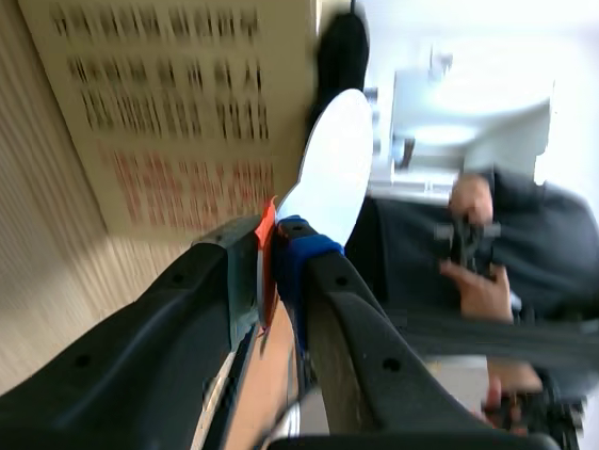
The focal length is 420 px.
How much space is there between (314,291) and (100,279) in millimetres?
148

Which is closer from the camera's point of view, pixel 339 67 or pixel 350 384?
pixel 350 384

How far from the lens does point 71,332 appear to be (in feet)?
0.60

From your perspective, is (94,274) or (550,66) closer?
(94,274)

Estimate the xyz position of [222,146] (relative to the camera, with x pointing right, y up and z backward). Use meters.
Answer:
(-0.028, 0.028, -0.151)

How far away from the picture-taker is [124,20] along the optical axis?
130 mm

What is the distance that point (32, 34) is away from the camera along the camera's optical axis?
14.0cm

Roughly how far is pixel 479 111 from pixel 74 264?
10.471 feet

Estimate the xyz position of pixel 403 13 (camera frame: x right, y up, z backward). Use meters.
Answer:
(0.620, 1.264, -2.444)

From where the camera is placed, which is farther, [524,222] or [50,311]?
[524,222]

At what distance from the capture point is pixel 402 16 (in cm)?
247.6

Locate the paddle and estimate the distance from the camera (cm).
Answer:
[332, 172], 15.1 cm

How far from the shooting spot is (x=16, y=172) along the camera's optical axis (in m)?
0.15

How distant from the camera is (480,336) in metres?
0.81

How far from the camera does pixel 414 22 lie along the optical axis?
2532mm

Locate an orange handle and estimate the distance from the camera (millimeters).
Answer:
(268, 236), 107 millimeters

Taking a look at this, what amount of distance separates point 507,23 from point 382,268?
2.18m

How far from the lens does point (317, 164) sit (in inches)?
5.50

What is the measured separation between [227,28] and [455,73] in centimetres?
288.8
